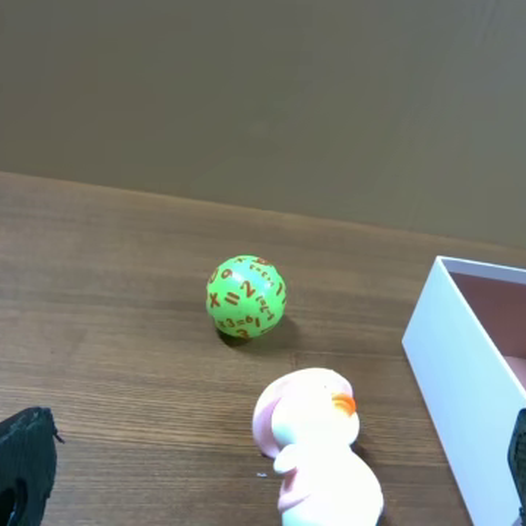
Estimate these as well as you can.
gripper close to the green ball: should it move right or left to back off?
right
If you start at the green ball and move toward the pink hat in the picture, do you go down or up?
down
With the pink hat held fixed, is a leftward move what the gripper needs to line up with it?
nope
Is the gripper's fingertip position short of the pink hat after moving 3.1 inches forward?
yep
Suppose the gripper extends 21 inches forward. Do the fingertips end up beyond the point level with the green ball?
yep
